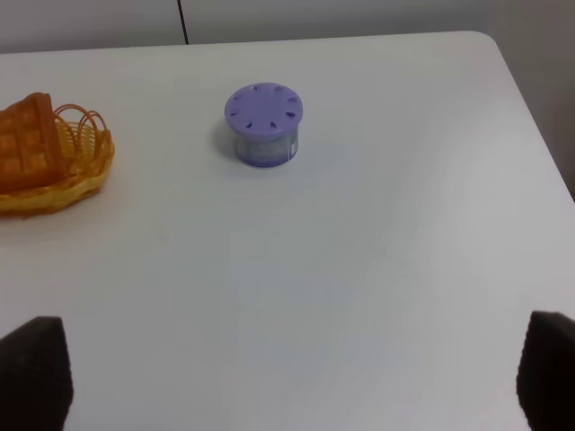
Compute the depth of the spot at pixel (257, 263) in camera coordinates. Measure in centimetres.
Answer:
Around 47.3 cm.
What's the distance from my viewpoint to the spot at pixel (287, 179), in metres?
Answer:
Around 0.538 m.
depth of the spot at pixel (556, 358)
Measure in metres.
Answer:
Around 0.107 m.
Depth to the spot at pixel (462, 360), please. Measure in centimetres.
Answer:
Around 41.1 cm.
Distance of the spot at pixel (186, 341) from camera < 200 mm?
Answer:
No.
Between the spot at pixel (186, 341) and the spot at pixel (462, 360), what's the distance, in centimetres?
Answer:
Around 21.2 cm.
